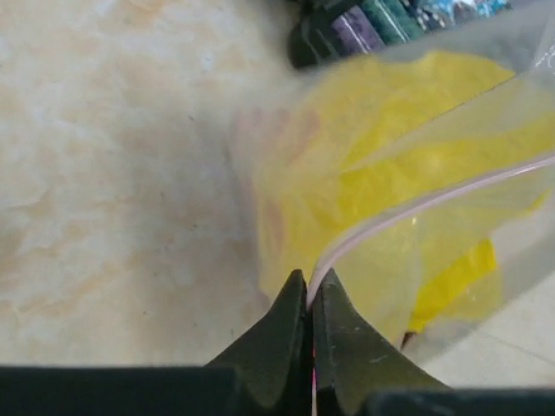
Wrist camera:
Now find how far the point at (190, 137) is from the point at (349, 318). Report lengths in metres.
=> 0.324 m
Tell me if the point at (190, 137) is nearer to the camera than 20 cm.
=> no
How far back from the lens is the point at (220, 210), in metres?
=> 0.407 m
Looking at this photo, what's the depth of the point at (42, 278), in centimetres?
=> 32.8 cm
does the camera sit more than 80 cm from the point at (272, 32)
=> no
